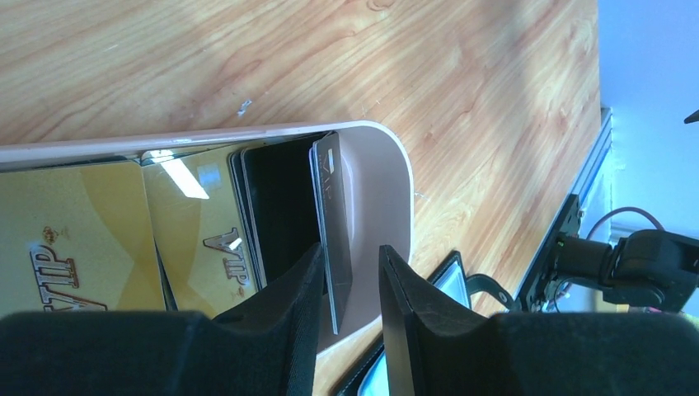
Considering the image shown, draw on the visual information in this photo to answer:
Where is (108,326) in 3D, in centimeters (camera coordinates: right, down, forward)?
(-2.3, 1.2, 3.3)

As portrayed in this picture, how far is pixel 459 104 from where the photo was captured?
28.1 cm

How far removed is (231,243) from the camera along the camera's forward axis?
0.151 meters

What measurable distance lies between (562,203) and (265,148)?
1.606 ft

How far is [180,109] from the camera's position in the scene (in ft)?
0.466

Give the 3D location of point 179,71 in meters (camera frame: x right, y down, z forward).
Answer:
(-0.070, -0.051, 0.140)

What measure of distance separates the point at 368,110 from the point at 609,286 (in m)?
0.388

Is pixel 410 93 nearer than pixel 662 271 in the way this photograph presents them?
Yes

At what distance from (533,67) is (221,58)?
335mm

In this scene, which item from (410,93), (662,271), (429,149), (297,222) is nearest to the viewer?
(297,222)

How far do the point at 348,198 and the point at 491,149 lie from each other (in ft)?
0.620

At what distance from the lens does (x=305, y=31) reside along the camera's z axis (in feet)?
0.577

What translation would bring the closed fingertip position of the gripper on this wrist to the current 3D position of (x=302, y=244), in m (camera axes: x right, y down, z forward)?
(-0.025, 0.002, 0.020)

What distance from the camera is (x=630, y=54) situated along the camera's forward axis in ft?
1.807

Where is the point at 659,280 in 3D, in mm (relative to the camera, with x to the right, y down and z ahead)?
(331, 86, 383)

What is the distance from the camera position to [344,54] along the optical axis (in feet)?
0.641

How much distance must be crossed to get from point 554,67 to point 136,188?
44.4cm

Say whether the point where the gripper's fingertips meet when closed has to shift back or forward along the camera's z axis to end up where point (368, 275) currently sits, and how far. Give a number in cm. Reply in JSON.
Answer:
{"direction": "forward", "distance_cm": 4.9}

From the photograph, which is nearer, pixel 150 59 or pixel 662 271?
pixel 150 59

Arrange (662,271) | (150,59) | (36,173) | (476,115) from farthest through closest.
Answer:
(662,271), (476,115), (150,59), (36,173)

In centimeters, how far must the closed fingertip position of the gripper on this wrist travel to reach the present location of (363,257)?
5.7

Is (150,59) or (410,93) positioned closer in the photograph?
(150,59)

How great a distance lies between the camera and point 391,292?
9.0 centimetres

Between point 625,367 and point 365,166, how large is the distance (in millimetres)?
169

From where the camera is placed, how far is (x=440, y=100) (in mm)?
264

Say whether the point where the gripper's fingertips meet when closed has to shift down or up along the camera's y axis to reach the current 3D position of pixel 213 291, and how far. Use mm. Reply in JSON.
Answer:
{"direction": "down", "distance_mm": 19}

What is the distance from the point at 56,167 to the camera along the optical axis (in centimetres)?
11.0
